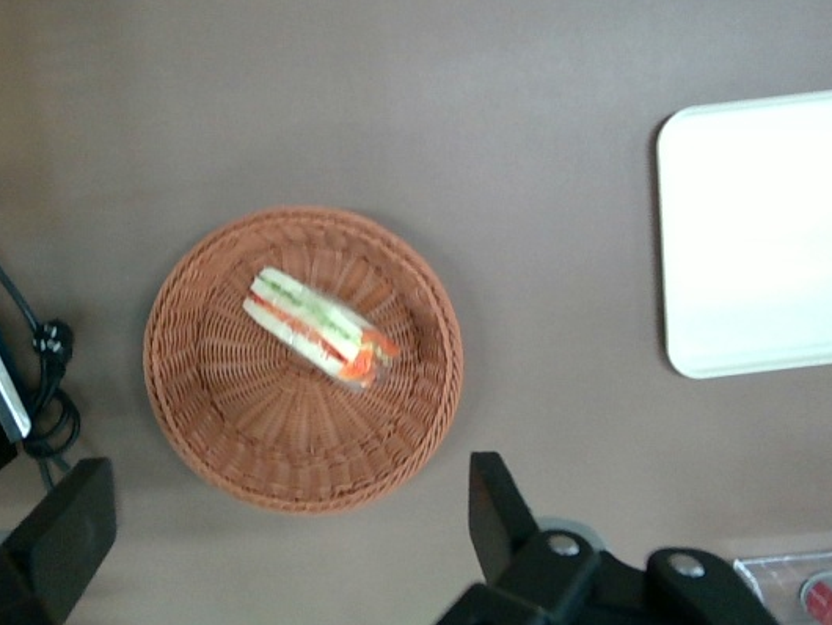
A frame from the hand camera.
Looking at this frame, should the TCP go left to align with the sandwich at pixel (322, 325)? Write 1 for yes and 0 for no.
1

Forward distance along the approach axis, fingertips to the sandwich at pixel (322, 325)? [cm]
about 33.3 cm

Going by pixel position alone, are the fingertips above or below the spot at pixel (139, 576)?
above

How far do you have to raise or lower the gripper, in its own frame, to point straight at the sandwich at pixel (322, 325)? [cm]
5.9 cm down

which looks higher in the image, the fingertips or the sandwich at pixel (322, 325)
the sandwich at pixel (322, 325)

